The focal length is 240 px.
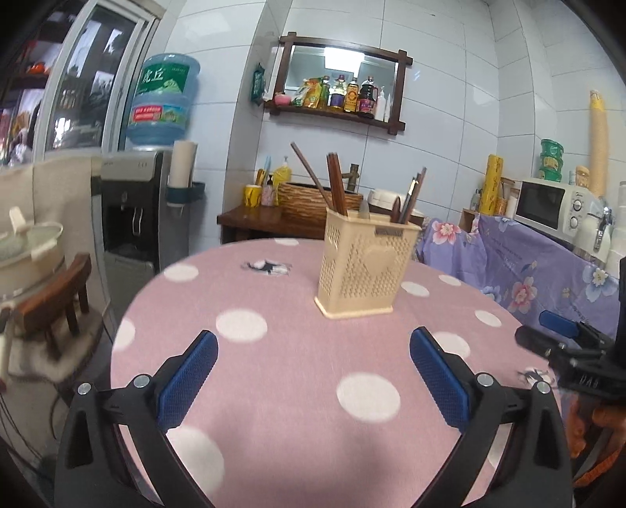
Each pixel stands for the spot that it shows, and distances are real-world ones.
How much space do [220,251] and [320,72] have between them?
1.21m

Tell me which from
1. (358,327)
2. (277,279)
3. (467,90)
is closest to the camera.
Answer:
(358,327)

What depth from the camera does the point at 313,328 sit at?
0.33 m

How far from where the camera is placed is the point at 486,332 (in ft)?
1.18

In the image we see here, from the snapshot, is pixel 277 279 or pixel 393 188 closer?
pixel 277 279

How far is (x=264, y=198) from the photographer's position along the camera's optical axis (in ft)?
3.86

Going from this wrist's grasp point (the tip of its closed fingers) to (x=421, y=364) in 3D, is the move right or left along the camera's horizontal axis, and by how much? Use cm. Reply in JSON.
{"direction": "right", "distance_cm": 4.9}

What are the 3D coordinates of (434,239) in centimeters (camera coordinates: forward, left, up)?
(89.1, -49.4, 9.5)

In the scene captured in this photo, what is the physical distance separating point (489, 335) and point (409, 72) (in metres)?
1.43

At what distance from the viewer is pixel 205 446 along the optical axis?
0.14m

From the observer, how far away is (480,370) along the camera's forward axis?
0.26m

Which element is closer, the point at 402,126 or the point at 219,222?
the point at 219,222

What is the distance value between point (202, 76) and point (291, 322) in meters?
1.09

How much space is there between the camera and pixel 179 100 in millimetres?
642

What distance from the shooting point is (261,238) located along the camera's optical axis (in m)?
0.99

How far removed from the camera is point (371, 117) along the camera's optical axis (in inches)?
41.14

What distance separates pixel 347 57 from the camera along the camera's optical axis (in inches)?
39.35

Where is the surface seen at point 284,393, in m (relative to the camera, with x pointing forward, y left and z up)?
(0.216, 0.030, -0.132)

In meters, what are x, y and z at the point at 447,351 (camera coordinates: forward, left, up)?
(0.306, -0.202, -0.135)

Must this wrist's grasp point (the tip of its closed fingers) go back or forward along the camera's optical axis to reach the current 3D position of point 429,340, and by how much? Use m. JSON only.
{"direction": "back", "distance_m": 0.039}

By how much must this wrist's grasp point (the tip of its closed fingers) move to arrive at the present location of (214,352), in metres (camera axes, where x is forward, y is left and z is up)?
(-0.028, 0.047, -0.008)

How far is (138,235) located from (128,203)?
5.07 inches

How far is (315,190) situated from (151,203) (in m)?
0.61

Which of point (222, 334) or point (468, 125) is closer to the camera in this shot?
point (222, 334)

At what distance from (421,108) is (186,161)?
1263mm

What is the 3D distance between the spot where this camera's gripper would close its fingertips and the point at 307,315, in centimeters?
23.0

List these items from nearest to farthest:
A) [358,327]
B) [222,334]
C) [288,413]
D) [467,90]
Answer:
[288,413]
[222,334]
[358,327]
[467,90]
